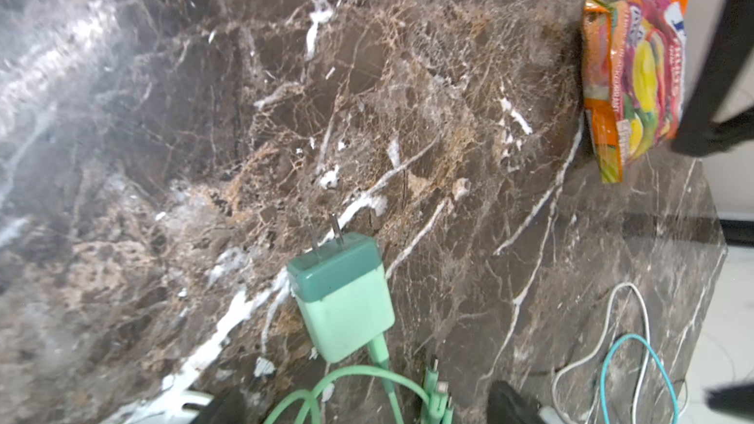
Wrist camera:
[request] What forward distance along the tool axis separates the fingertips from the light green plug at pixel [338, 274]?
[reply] Roughly 57 mm.
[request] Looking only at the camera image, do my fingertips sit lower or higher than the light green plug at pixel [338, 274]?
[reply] Lower.
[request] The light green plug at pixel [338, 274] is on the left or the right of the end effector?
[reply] Left.
